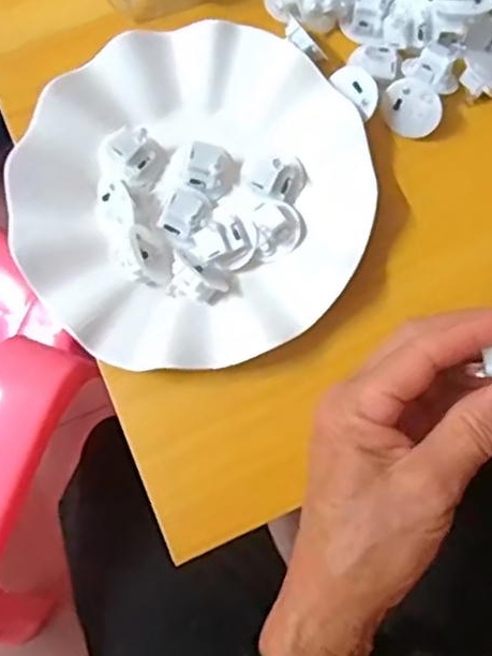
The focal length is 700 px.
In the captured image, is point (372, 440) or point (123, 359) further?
point (123, 359)

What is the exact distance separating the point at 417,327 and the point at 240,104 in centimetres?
16.5

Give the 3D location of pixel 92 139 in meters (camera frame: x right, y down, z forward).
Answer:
(-0.082, -0.101, 0.374)

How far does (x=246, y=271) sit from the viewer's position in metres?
0.361

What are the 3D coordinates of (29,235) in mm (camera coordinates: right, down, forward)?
(-108, -47, 355)

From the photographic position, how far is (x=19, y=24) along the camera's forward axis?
40.6 centimetres

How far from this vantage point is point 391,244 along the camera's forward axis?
368 millimetres

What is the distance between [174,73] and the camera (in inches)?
14.97

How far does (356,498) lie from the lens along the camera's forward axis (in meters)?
0.275

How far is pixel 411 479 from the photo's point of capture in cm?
27.5

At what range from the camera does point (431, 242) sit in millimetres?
369

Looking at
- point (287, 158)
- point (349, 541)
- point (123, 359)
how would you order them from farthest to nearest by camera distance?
point (287, 158) → point (123, 359) → point (349, 541)

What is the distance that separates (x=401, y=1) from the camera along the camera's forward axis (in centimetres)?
37.4

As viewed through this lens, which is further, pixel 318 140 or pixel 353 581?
pixel 318 140

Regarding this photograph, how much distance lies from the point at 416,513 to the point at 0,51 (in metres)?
0.335

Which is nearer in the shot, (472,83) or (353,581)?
(353,581)

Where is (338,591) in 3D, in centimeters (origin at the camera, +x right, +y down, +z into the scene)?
(3.5, 9.8, 27.4)

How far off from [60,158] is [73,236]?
4.3cm

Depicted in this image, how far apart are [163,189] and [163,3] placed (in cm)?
12.0

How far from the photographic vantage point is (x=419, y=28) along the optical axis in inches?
14.64

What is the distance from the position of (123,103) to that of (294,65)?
3.75 inches

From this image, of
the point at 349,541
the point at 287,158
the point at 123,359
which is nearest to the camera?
the point at 349,541

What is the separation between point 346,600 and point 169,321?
15.2cm
